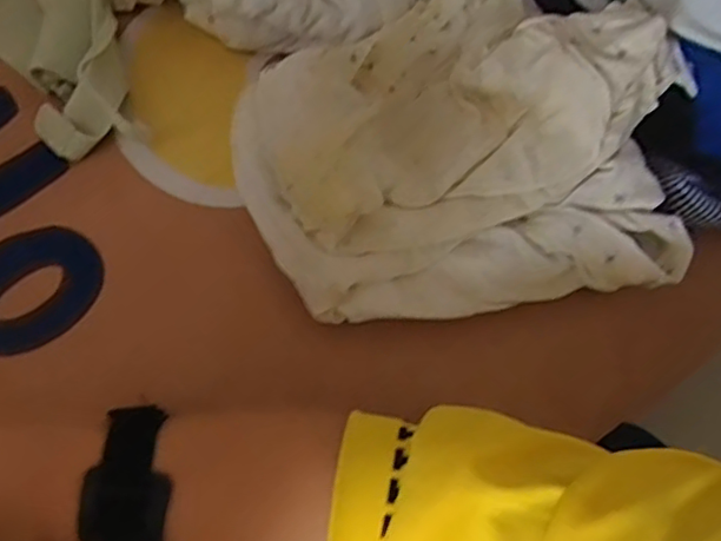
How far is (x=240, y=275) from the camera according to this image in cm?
34.9

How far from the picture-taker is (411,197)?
0.350 meters

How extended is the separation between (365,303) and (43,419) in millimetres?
163

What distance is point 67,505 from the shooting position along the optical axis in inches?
10.42

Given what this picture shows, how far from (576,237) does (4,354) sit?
0.296 metres

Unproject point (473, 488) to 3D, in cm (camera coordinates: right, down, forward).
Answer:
(4.1, 8.1, 24.7)

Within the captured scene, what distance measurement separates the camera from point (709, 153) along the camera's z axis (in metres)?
0.391

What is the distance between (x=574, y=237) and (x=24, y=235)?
295 millimetres

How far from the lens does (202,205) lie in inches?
15.07

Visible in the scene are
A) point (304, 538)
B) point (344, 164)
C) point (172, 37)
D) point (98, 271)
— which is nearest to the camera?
point (304, 538)

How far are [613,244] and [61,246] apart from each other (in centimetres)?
29.2

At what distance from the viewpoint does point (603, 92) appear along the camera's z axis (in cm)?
35.2

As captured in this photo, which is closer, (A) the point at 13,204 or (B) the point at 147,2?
(A) the point at 13,204

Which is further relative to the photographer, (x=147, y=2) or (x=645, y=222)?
(x=147, y=2)

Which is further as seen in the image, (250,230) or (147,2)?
(147,2)

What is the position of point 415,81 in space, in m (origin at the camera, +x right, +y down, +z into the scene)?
(0.027, -0.099, 0.405)

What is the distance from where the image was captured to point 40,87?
411mm

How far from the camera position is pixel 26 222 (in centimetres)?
37.9

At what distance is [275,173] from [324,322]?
7.7cm

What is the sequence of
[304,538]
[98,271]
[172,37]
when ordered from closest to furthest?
1. [304,538]
2. [98,271]
3. [172,37]

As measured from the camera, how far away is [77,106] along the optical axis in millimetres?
402

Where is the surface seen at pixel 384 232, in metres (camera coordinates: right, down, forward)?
(0.010, -0.016, 0.345)

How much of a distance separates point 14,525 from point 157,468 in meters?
0.068
